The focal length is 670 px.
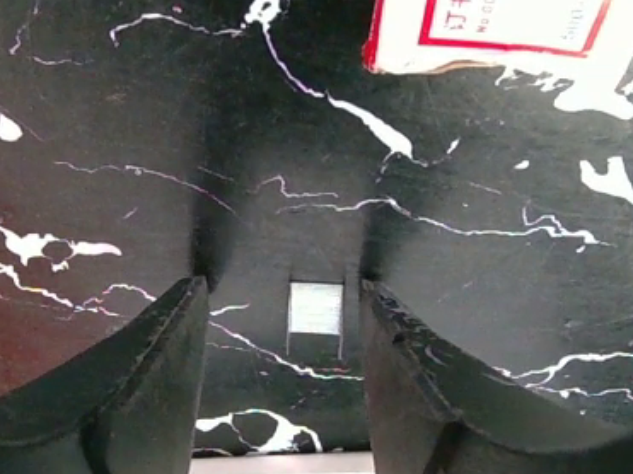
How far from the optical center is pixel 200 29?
0.113m

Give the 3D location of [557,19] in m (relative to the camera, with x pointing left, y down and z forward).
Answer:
(-0.036, -0.032, 0.098)

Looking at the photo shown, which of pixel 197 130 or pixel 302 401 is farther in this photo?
pixel 302 401

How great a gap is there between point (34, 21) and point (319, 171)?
0.194 feet

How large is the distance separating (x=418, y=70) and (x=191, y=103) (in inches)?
1.73

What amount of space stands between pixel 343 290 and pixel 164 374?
0.193 feet

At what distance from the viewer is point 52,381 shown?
87 millimetres

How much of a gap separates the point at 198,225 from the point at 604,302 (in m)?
0.091

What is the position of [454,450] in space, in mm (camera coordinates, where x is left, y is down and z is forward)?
(-14, 22, 70)

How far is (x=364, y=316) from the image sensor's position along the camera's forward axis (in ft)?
0.483

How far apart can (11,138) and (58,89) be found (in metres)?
0.017

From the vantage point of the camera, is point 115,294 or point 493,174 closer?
point 493,174

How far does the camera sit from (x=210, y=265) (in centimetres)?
14.9

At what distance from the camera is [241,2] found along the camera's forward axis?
0.110 m

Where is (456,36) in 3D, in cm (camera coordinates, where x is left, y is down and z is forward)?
(-2.1, -3.1, 10.1)

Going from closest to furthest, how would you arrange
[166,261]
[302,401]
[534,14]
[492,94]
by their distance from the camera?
1. [534,14]
2. [492,94]
3. [166,261]
4. [302,401]

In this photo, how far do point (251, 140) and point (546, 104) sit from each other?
0.055 meters

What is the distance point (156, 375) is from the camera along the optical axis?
0.312 ft

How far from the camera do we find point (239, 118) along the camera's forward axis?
125 millimetres

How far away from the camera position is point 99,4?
0.364 ft

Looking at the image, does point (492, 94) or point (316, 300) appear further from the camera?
point (316, 300)

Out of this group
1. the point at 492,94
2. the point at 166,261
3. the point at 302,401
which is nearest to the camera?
the point at 492,94

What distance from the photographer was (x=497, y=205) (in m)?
0.135
